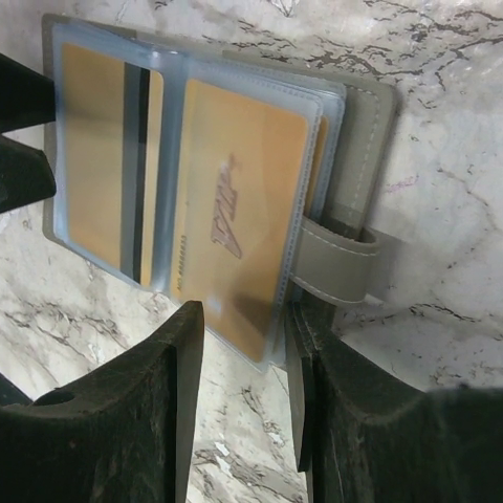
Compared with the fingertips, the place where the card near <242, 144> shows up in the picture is higher.
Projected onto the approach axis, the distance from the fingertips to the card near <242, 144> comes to 3.6 cm.
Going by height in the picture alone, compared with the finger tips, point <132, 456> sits lower.
